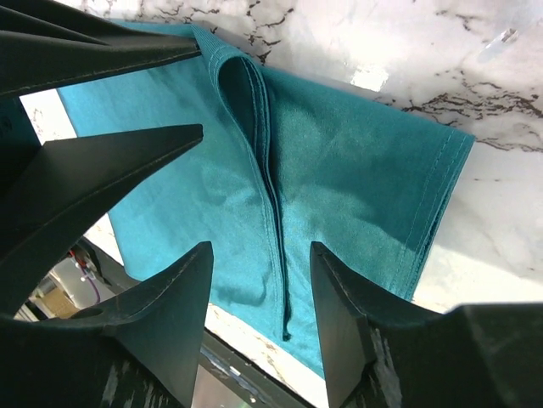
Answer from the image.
gripper nearer the cloth near (300, 161) vs the marble near (455, 63):
The cloth
